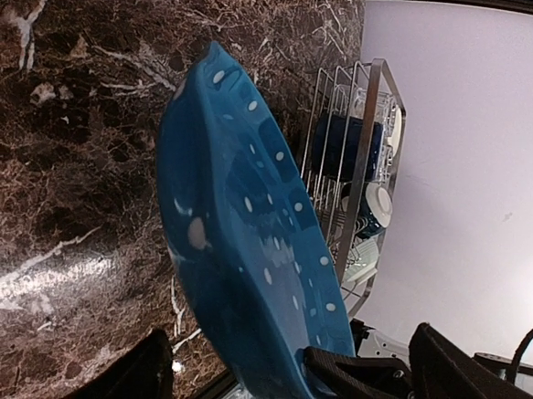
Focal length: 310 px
Relative to the gripper, where exactly is the blue dotted plate at (232, 275): left/right, above/below, ahead/behind?
[a] left: 17 millimetres, then down: 30 millimetres, then forward: 2 millimetres [b] left: 17 millimetres, then up: 30 millimetres, then forward: 2 millimetres
Answer: [b]
Which gripper-frame move puts the fingers right at the dish rack at (367, 102)?
[a] right: 93 millimetres, then down: 27 millimetres, then forward: 301 millimetres [b] left: 93 millimetres, then down: 27 millimetres, then forward: 301 millimetres [c] right: 93 millimetres, then up: 27 millimetres, then forward: 301 millimetres [d] left: 93 millimetres, then up: 27 millimetres, then forward: 301 millimetres
Answer: [c]
